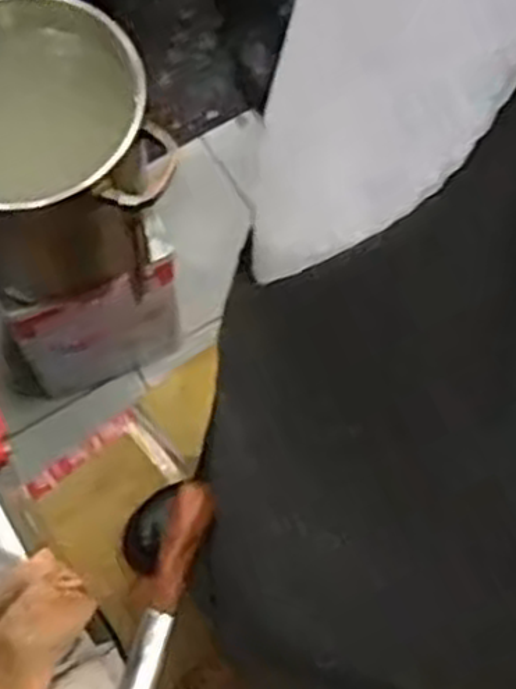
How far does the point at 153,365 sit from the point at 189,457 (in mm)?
162

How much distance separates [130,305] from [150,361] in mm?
226

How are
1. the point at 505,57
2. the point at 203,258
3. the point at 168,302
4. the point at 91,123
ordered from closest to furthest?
the point at 505,57, the point at 91,123, the point at 168,302, the point at 203,258

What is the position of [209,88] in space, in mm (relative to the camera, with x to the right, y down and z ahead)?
(-87, -450, 1815)

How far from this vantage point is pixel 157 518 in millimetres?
1499

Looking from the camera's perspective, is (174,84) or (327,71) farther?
(174,84)

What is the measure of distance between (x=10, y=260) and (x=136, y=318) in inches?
9.26

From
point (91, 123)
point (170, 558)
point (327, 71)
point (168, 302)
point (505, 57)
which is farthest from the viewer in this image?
point (168, 302)

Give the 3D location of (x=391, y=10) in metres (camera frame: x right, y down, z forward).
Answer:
(0.037, -0.092, 0.286)

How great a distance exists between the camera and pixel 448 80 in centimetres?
27.2

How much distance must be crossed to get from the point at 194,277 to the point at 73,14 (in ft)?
2.036

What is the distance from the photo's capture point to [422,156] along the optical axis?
11.45 inches

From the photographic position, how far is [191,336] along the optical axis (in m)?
1.622

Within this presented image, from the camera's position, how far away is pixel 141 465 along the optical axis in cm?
155.9

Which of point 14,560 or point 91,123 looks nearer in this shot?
point 14,560

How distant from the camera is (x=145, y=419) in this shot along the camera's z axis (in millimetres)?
1568

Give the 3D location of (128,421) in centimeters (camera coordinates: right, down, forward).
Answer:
(-20.0, 11.9, 156.3)

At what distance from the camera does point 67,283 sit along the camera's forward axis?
1.268 metres

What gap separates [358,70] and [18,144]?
935 mm

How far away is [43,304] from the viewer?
1269 millimetres

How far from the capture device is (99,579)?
148.6 centimetres

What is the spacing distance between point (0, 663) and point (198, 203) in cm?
115.3

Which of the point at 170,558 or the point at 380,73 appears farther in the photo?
the point at 170,558
